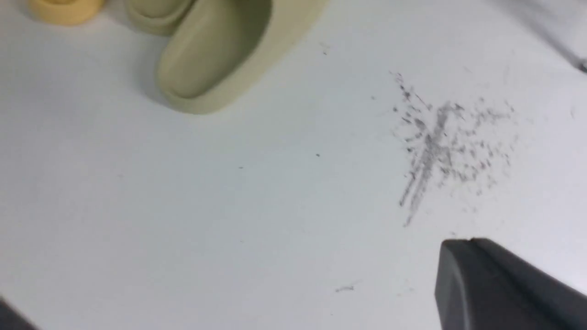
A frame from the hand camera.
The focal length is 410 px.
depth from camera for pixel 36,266 About 38.9 cm
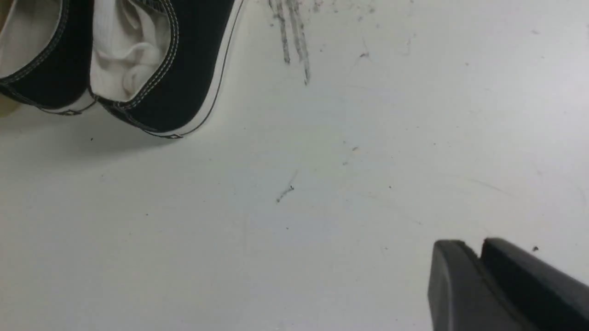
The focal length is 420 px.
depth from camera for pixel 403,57 About 31.3 cm
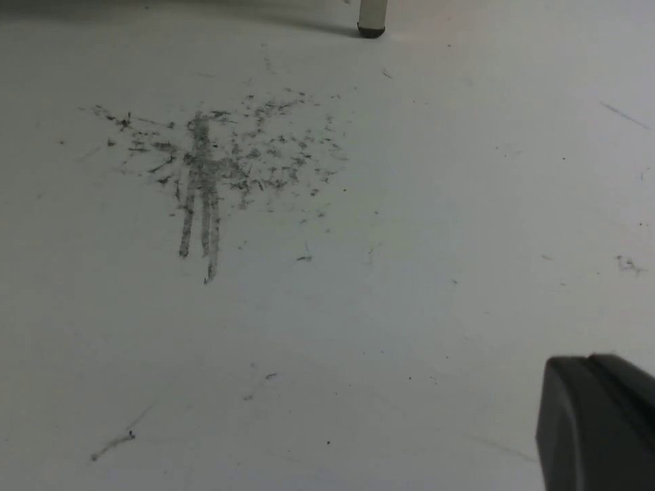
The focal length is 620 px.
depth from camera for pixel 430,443 About 23.7 cm
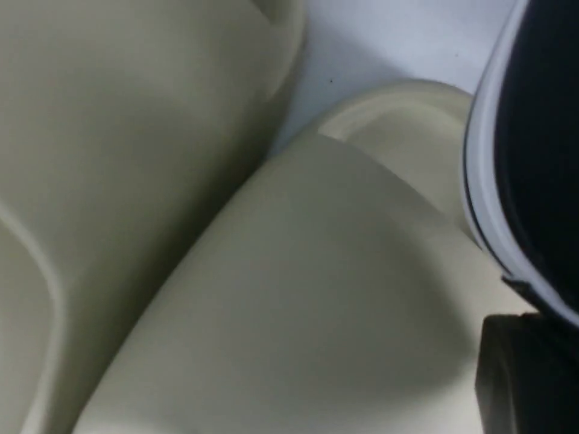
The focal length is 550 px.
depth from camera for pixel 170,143 About 14.2 cm
